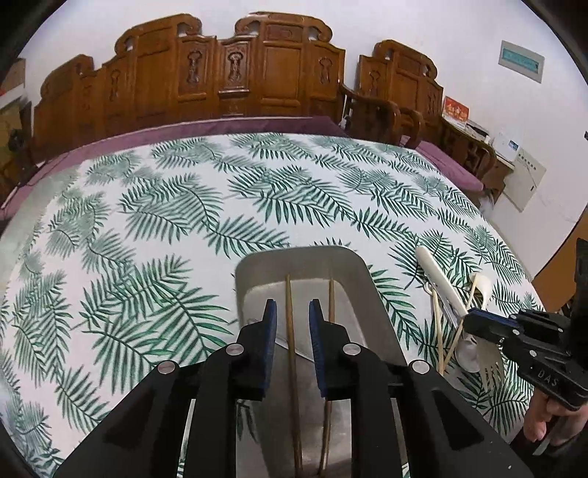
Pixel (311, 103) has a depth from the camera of 104.5cm.
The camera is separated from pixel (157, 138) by 78.5cm.
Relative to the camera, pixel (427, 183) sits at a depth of 49.2cm.
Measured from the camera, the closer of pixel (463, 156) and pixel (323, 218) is pixel (323, 218).
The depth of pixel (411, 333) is 22.0cm.
